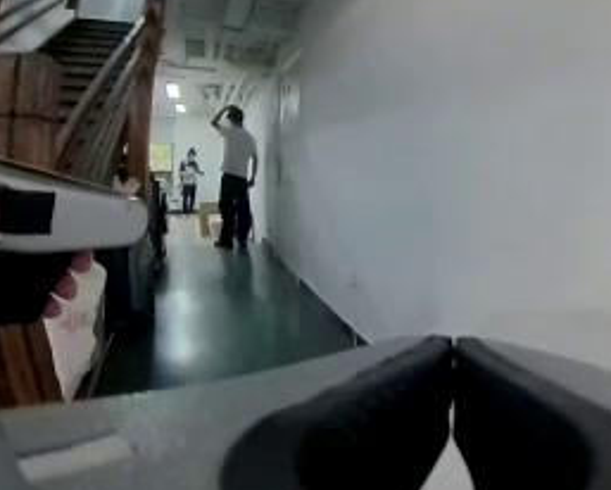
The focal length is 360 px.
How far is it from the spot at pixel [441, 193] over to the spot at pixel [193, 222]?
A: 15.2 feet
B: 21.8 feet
A: 15.2 feet
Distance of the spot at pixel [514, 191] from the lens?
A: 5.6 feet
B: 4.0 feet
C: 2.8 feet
C: 2.8 feet
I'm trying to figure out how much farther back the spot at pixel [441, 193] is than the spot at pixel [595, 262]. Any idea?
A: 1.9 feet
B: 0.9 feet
A: 1.9 feet
